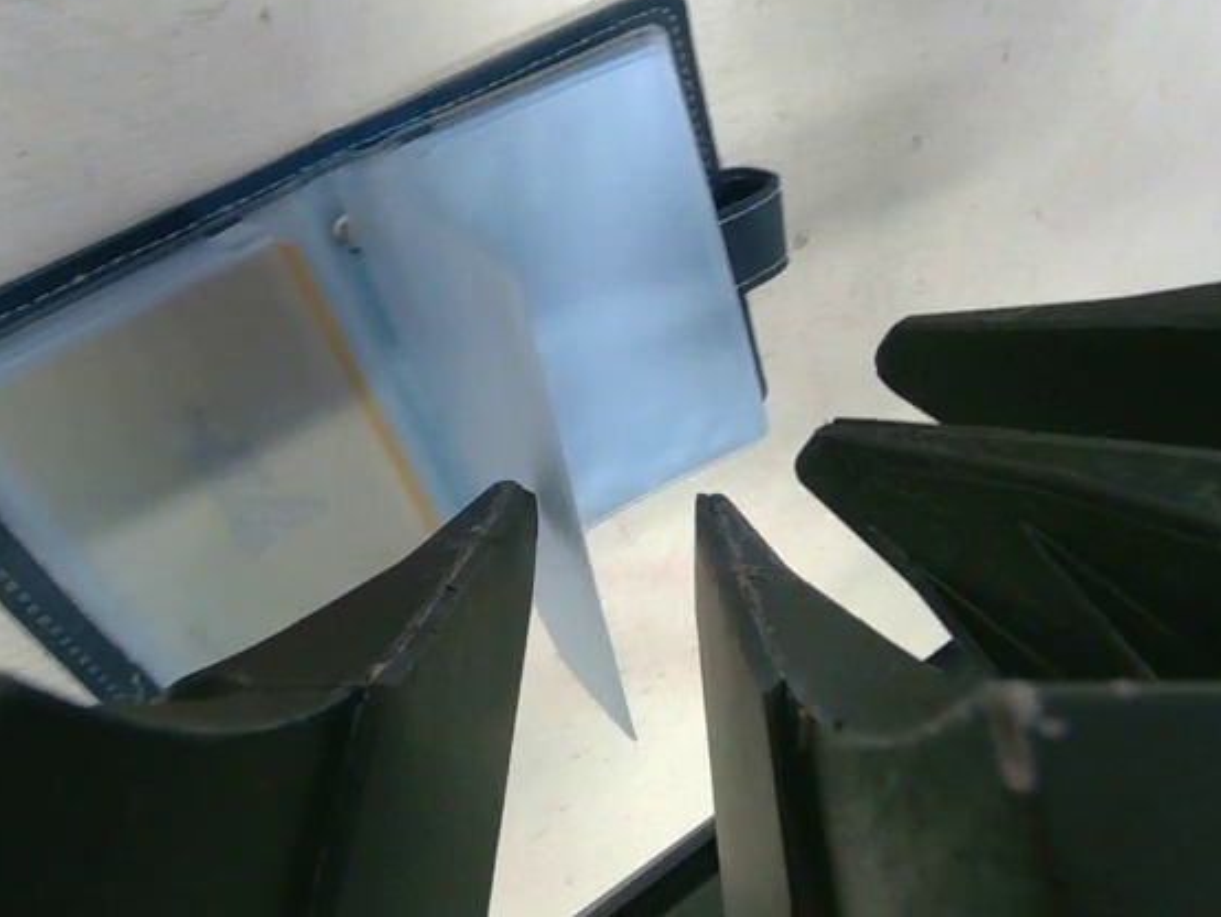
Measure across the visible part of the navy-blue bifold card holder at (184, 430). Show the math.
Actual size: about 15.0 cm
Edge pixels: (33, 634), (743, 304)
Size in the image = sqrt((743 - 33)^2 + (634 - 304)^2) = 783 px
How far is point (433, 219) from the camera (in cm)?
17.2
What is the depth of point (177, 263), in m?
0.155
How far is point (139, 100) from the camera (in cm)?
14.5
